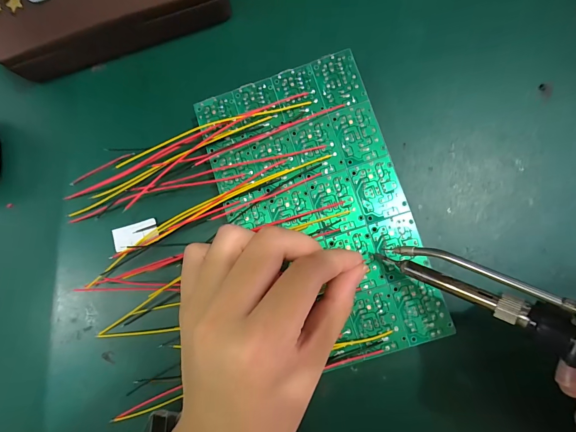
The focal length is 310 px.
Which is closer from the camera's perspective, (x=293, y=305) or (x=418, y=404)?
(x=293, y=305)

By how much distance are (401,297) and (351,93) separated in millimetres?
122

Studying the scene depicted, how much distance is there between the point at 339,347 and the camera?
0.563 ft

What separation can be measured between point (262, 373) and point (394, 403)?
114 millimetres

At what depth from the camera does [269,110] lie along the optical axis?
0.19 meters

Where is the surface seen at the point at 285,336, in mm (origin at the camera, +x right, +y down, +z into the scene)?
(-1, 47, 120)

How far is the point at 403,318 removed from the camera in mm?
170

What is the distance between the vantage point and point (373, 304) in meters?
0.17

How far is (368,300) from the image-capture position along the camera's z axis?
0.17 metres

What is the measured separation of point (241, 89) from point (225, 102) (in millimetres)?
13

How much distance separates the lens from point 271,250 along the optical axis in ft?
0.45

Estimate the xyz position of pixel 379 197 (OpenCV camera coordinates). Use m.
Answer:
(0.053, -0.011, 0.178)

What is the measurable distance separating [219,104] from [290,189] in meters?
0.07

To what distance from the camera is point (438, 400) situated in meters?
0.18

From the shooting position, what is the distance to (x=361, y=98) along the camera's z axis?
0.18m

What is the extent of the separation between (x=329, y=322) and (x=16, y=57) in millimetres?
242

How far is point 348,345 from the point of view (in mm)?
171

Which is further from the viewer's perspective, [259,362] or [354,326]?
[354,326]

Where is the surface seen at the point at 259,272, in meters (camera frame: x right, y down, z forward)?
(-0.012, 0.024, 0.133)

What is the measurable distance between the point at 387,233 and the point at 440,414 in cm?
11.1
